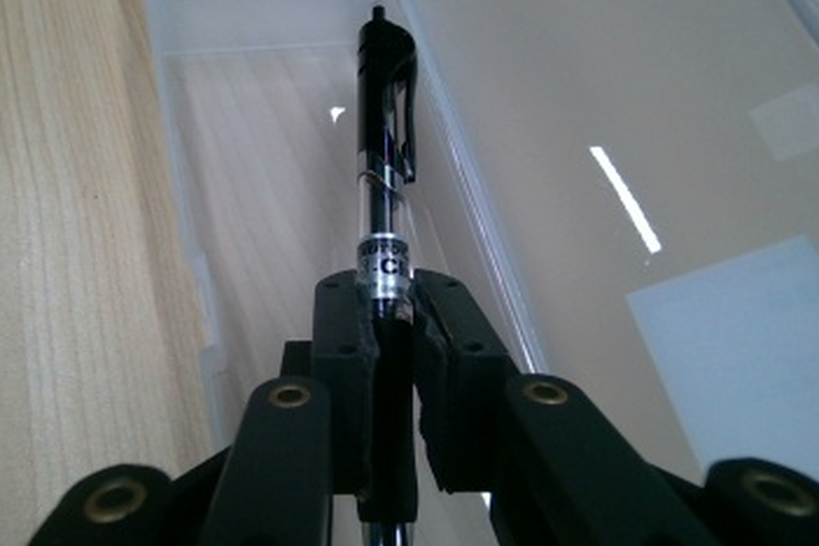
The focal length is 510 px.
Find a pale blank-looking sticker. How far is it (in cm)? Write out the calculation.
Location: (792, 117)
Edge pixels: (784, 96), (809, 152)
Span in the image = √((809 − 784)² + (152 − 96)²) = 61 px
True span ≈ 2.4 cm
Depth = focal length × true span ÷ span in the image = 510 × 2.4 ÷ 61 = 20.1 cm
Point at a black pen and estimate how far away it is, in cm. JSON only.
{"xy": [388, 124], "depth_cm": 10.6}
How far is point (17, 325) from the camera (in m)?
0.12
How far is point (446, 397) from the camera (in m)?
0.07
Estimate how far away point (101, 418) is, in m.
0.11
